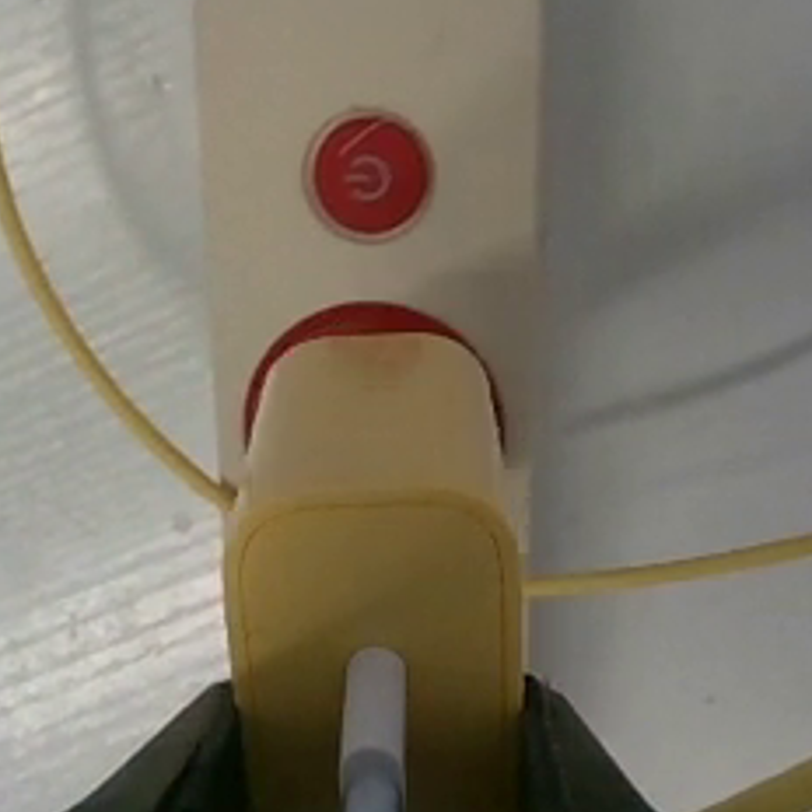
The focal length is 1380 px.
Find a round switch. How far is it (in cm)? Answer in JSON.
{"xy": [372, 176], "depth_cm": 18.2}
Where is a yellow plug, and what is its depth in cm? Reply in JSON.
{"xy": [372, 533], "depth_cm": 12.7}
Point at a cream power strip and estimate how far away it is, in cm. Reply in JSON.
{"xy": [362, 54], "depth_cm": 17.7}
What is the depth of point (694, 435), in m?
0.224
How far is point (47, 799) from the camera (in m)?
0.256
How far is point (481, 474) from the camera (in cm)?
13.2
